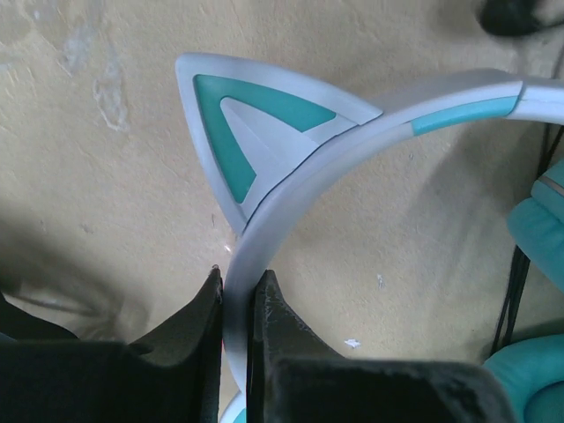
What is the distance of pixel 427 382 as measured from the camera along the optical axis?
0.109 ft

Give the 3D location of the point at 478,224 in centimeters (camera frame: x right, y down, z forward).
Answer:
(7.8, 0.5, 15.2)

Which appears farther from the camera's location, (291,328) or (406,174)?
(406,174)

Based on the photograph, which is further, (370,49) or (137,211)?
(137,211)

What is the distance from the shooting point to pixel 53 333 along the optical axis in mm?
162

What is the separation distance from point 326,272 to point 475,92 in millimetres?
102

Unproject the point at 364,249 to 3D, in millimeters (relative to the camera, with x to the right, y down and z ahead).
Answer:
(35, 16, 162)

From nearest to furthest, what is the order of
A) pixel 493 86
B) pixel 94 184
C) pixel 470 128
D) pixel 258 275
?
1. pixel 493 86
2. pixel 258 275
3. pixel 470 128
4. pixel 94 184

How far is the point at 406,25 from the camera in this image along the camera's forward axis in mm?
129

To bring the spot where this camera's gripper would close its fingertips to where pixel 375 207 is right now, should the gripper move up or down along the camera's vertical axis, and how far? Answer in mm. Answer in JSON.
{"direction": "up", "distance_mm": 28}

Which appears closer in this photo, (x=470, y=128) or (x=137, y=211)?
(x=470, y=128)

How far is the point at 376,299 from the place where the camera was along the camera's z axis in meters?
0.170

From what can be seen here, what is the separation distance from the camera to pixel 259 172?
10.5 cm

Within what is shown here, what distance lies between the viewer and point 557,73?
0.130 meters

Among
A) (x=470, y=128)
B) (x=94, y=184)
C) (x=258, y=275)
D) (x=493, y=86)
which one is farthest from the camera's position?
(x=94, y=184)

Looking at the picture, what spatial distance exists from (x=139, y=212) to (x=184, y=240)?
0.023 metres

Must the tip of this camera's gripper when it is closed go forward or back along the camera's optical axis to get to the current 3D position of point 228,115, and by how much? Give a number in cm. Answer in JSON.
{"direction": "back", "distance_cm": 4.9}

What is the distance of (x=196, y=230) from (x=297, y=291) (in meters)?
0.053

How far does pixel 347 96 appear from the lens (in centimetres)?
9.1

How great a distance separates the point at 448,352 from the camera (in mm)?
178

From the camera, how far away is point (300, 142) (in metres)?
0.098

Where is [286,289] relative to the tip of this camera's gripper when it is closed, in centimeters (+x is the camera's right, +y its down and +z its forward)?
(1.6, 0.9, 2.6)

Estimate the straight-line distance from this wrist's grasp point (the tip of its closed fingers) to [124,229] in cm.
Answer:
6.6

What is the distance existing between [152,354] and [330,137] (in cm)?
6.4

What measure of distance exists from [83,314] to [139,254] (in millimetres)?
53

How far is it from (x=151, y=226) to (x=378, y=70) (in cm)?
11.4

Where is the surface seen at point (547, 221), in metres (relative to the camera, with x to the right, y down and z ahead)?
(0.080, 0.003, 0.117)
